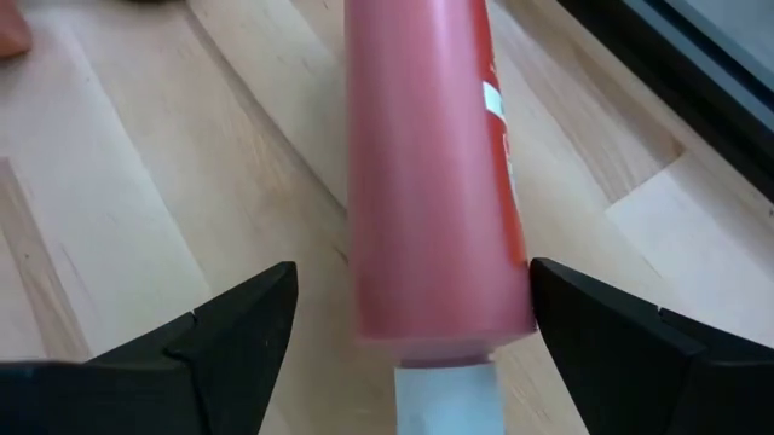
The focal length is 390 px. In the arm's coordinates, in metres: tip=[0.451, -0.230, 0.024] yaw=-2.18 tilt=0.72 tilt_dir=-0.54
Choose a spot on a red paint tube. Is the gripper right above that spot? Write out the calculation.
Red paint tube: pixel (432, 169)
Where the gripper would land: (424, 283)
Offset right in the picture ≈ 0.002 m
Offset up in the picture ≈ 0.025 m
Picture right, in the arm's axes = (cos(yaw), sin(yaw)) = (cos(-2.18), sin(-2.18)) = (-0.572, -0.820)
Picture up, in the arm's axes = (-sin(yaw), cos(yaw)) = (0.820, -0.572)
Move = offset right × picture right + offset up × picture up = 0.002 × (-0.572, -0.820) + 0.025 × (0.820, -0.572) = (0.019, -0.016) m
New position = tip + move = (0.451, -0.230) + (0.019, -0.016) = (0.470, -0.246) m
Distance to move = √(0.019² + (-0.016)²) = 0.025 m
Lined up (within 0.02 m)? 0.025 ≥ 0.02, so no
